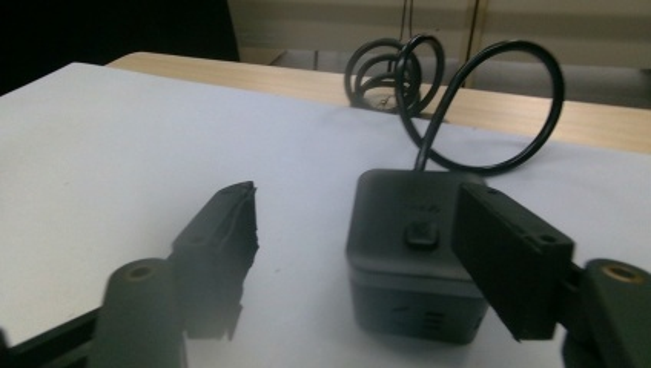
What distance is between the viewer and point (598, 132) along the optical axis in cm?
28.6

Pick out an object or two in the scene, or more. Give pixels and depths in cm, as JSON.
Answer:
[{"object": "box", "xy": [416, 264], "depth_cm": 12.6}]

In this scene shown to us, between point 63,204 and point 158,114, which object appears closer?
point 63,204

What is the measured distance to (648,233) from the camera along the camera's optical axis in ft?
0.621

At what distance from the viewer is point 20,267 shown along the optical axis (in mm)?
225

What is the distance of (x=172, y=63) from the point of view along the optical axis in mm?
518

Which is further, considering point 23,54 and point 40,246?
point 23,54

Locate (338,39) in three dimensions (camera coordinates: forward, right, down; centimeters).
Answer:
(140.7, 5.7, -61.1)

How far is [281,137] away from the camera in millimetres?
301

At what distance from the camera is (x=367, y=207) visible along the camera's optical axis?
149 millimetres

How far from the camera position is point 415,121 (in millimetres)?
295

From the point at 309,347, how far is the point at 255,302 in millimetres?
40

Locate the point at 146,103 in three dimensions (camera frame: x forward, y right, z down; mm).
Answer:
(383, -205, -92)

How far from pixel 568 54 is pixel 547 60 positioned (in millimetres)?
1226

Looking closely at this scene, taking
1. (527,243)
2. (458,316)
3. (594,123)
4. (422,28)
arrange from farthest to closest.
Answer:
(422,28) → (594,123) → (458,316) → (527,243)

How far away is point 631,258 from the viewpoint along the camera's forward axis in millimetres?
180

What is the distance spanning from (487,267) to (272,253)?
146 mm

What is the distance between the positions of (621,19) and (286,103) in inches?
49.77
